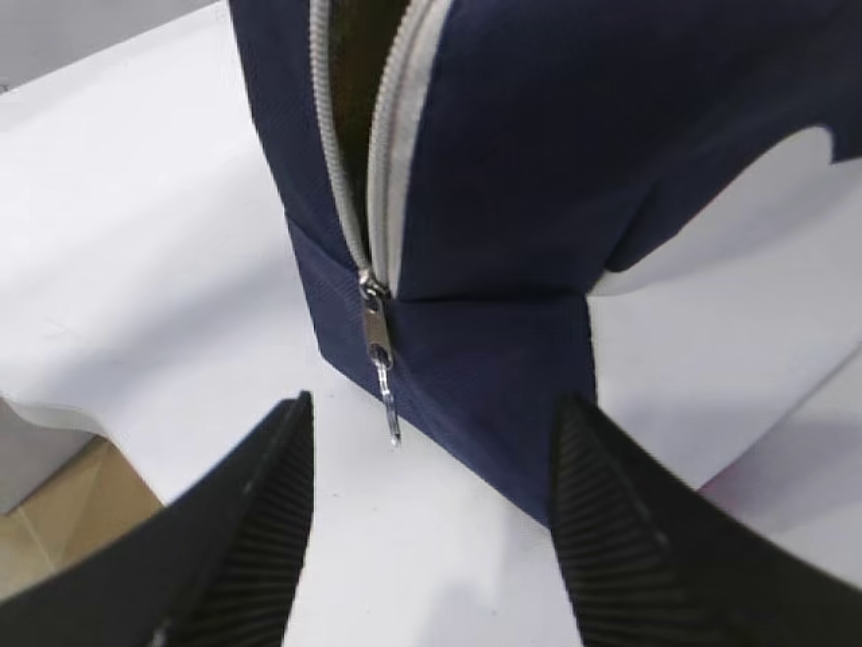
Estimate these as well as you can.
- Are you pointing at the bag @ (x=540, y=202) closely enough that the miss is under 1in? Answer yes or no.
- no
- After a 2in push forward along its pointing axis, is the end effector still shy of the bag @ (x=540, y=202)? Answer yes or no.
- no
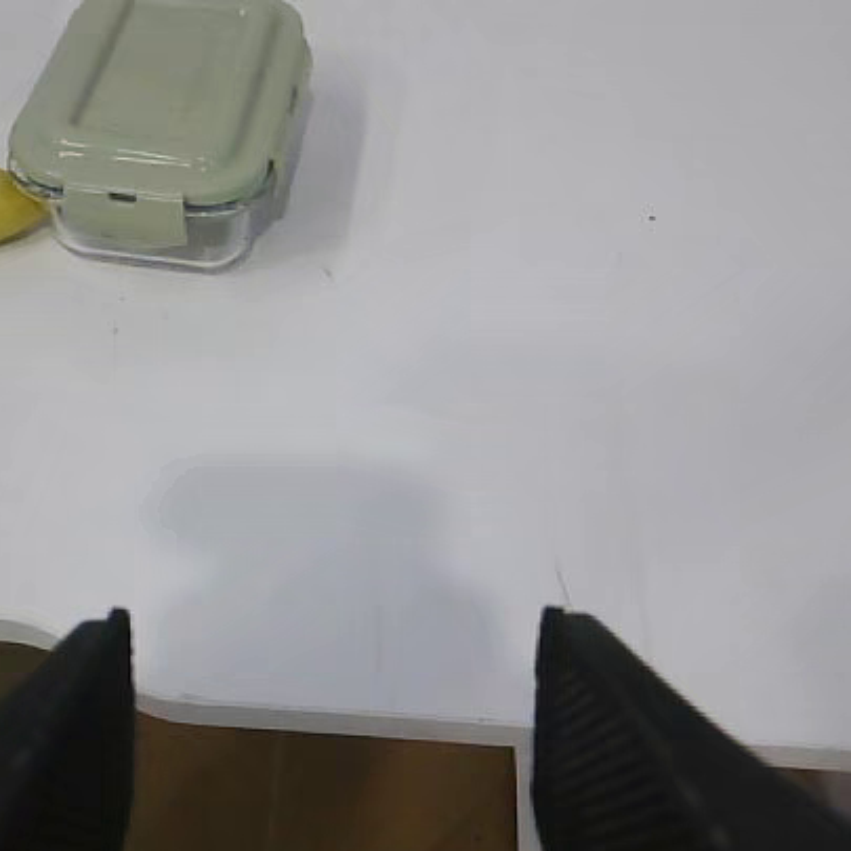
- Are you pointing at the lunch box @ (x=162, y=120) closely enough that the miss is under 1in? Answer yes or no.
- no
- After a 5in push forward along its pointing axis, is the end effector still shy of the lunch box @ (x=162, y=120)? Answer yes or no.
- yes
